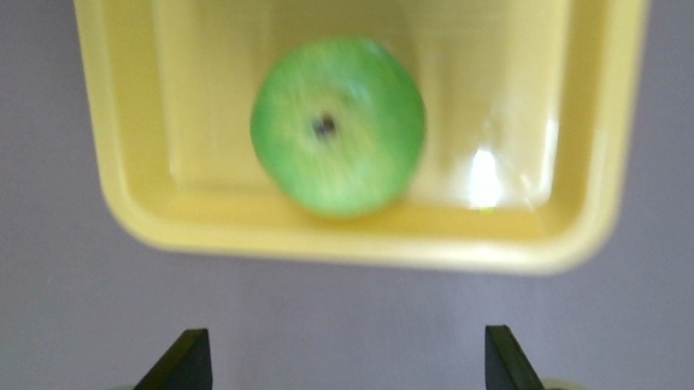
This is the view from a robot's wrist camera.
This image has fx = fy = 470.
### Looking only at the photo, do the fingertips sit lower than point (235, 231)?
Yes.

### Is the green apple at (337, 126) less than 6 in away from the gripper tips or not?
Yes.

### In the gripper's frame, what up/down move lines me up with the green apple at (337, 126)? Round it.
0.07 m up.

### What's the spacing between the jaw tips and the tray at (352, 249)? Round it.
0.08 m.

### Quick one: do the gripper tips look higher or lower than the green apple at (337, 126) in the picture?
Lower.

